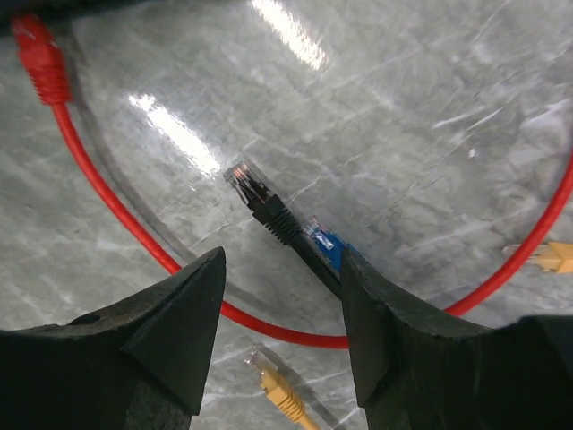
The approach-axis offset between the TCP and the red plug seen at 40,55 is 2 inches.
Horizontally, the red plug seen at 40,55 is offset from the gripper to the left.
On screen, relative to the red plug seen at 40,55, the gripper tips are lower.
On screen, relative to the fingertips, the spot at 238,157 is higher.
